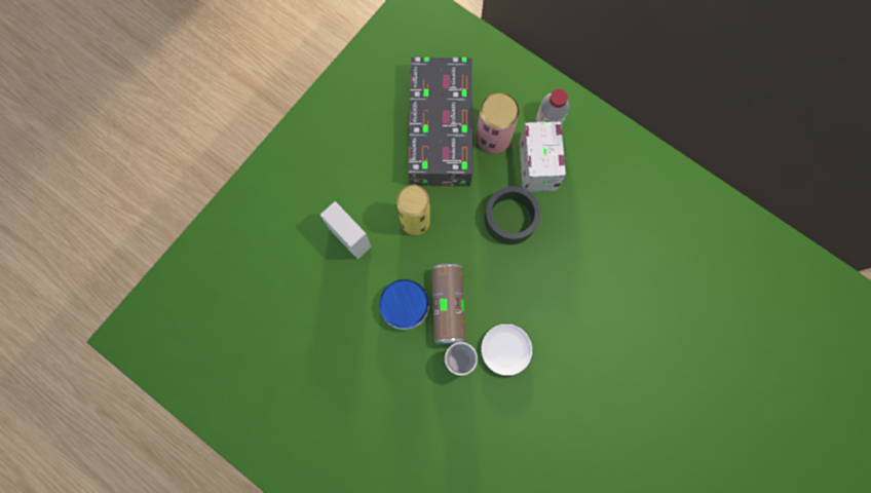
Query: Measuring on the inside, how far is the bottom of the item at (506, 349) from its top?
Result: 19 mm.
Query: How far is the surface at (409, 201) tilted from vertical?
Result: 90 deg.
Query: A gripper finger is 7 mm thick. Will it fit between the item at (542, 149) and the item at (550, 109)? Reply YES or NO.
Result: YES.
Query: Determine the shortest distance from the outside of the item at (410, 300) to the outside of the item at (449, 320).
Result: 7 mm.
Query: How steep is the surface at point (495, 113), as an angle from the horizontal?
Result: 0 deg.
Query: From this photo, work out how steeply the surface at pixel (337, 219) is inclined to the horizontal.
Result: 0 deg.
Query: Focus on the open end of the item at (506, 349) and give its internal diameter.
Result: 84 mm.
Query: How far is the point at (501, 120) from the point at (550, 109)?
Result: 101 mm.
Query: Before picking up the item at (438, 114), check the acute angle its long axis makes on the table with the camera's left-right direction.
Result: 89 deg.
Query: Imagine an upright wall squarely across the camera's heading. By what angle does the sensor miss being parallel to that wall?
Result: 77 deg.
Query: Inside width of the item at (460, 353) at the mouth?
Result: 49 mm.
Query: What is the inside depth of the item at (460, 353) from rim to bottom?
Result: 71 mm.
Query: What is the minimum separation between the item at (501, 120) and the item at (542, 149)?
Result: 16 mm.
